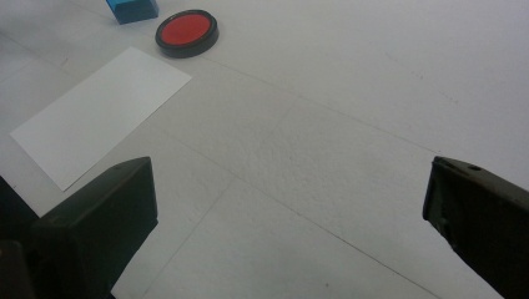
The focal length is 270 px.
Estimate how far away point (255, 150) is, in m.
0.215
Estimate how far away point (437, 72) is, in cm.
23.7
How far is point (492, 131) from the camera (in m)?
0.200
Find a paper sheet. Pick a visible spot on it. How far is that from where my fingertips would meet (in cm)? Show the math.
Where the fingertips would meet: at (285, 164), depth ≈ 11.2 cm
Paper sheet: at (69, 136), depth ≈ 24.6 cm
Forward = object depth - fingertip depth = 24.6 - 11.2 = 13.4 cm
Right of the fingertips ≈ -18.7 cm
Down from the fingertips ≈ -1.8 cm
Total distance = √(forward² + right² + down²) = √(13.4² + (-18.7)² + (-1.8)²) = 23.1 cm
